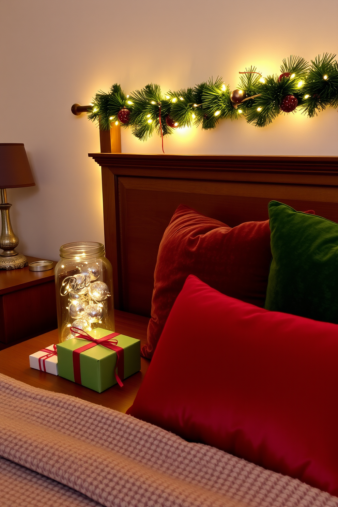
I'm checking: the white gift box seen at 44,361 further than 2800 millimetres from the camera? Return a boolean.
False

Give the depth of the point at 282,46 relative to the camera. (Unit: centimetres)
Approximately 151.3 centimetres

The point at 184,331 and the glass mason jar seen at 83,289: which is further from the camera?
The glass mason jar seen at 83,289

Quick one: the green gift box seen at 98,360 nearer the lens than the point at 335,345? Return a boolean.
False

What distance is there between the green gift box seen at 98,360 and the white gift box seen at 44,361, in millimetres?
Approximately 168 millimetres

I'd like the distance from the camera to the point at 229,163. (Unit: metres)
Approximately 1.546 metres

